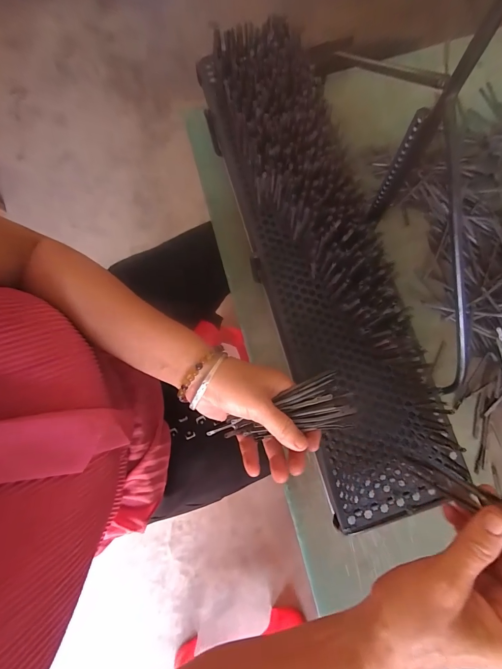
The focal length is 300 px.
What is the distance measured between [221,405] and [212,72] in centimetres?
42.9

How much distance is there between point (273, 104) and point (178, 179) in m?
1.031

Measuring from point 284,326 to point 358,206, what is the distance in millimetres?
149

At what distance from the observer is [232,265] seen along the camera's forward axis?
0.431 metres

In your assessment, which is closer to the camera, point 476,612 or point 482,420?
point 476,612

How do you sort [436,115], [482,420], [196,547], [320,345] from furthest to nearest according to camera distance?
[196,547] > [482,420] > [320,345] > [436,115]

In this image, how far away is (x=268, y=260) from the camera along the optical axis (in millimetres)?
340

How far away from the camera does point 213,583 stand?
2.967 ft

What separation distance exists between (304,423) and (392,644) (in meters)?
0.153

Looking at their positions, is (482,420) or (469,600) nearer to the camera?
(469,600)

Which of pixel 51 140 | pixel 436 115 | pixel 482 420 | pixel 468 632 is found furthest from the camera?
pixel 51 140

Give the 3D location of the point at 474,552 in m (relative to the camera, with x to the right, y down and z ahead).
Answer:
(0.143, 0.139, 0.179)

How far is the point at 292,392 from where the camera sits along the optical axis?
0.281 m

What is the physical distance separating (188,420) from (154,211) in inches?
40.39

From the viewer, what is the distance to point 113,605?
36.31 inches

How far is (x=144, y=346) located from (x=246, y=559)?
905 mm

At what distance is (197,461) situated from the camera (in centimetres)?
42.5

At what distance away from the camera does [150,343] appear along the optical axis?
0.928 feet

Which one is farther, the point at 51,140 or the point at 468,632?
the point at 51,140

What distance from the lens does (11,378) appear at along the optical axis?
22.8cm

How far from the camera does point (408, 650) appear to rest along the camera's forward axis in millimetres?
176

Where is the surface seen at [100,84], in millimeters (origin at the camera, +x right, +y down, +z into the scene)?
(-610, -1034, 1312)

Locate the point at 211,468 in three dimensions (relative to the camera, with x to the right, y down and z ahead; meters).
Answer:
(-0.052, 0.187, 0.428)
